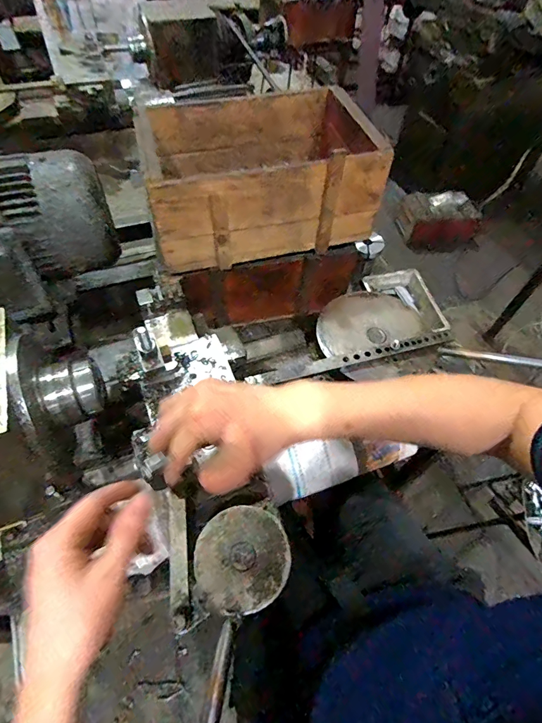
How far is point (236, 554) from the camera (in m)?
0.400
